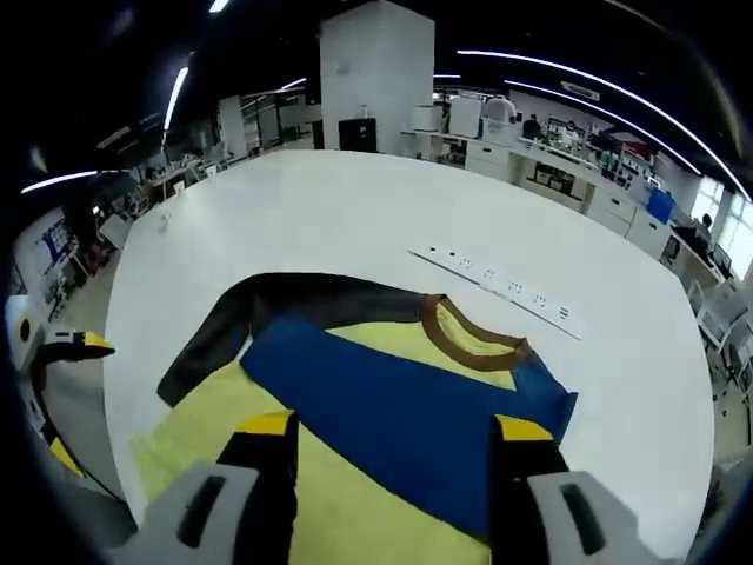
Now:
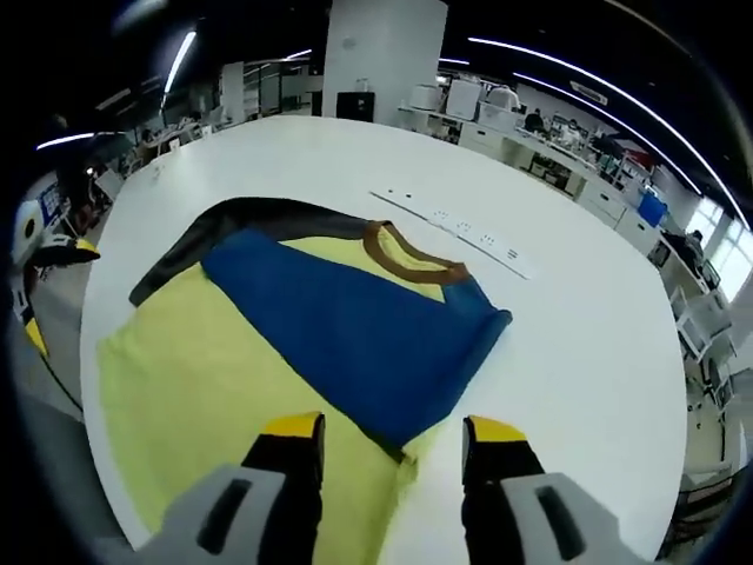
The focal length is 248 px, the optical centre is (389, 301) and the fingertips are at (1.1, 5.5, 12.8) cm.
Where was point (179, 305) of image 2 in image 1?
[223, 409]
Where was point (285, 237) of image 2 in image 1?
[330, 322]
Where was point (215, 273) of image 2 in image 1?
[261, 377]
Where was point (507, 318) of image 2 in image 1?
[575, 398]
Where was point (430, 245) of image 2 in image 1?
[487, 317]
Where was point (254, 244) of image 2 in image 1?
[299, 336]
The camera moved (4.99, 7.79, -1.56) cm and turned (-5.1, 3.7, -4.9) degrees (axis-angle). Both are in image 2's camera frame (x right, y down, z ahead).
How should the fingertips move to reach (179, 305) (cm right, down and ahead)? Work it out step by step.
Match in image 1: (223, 409)
Lens distortion: too large to triangulate
Estimated depth ≈ 20.5 cm
Right of the camera ≈ -23.6 cm
Down from the camera ≈ 0.4 cm
From the fingertips = (right, down, depth) - fingertips = (-23.6, 0.4, 20.5) - (1.1, 5.5, 12.8) = (-24.7, -5.1, 7.7) cm
Would the fingertips close on that exact spot? no
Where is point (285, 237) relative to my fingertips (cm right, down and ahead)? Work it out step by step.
Match in image 1: (330, 322)
Lens distortion: too large to triangulate
Estimated depth ≈ 29.5 cm
Right of the camera ≈ -13.5 cm
Down from the camera ≈ -8.4 cm
From the fingertips = (right, down, depth) - fingertips = (-13.5, -8.4, 29.5) - (1.1, 5.5, 12.8) = (-14.6, -13.9, 16.7) cm
Would the fingertips close on that exact spot? no
